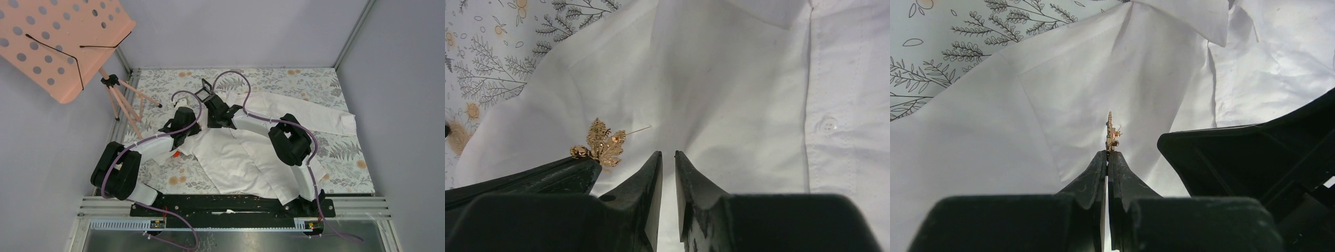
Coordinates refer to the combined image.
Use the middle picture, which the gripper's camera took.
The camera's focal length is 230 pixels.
<question>By how much, and which way, is the thin pin located at (643,128) off to the side of the gripper? Measure in cm.</question>
<answer>2cm to the left, approximately.</answer>
<question>How far must the jaws travel forward to reach the level of the thin pin located at (643,128)? Measure in cm.</question>
<answer>About 4cm.</answer>
